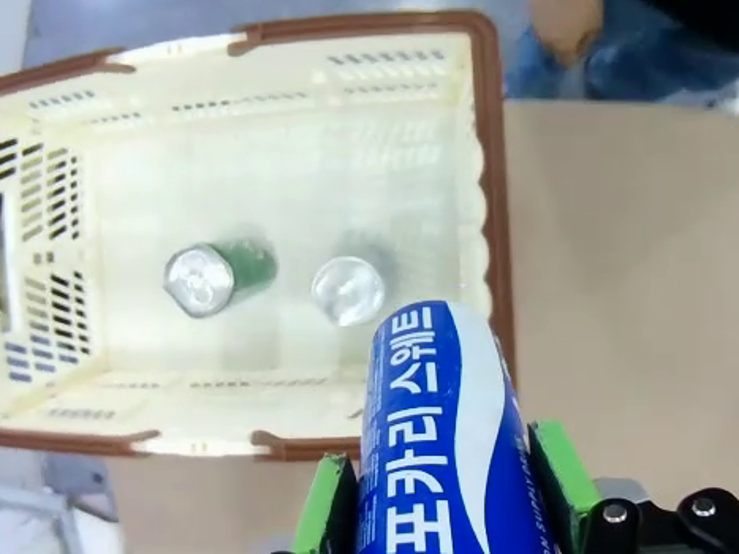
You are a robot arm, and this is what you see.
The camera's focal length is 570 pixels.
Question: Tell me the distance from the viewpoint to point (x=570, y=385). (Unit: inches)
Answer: 20.2 inches

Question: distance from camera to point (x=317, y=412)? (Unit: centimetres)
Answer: 40.2 centimetres

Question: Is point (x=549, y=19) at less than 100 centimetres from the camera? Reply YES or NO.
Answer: YES

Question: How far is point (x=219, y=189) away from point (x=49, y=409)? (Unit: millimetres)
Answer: 242 millimetres

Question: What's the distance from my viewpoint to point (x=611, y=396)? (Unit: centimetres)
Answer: 51.3 centimetres

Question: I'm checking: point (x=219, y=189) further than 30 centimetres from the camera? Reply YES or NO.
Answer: YES

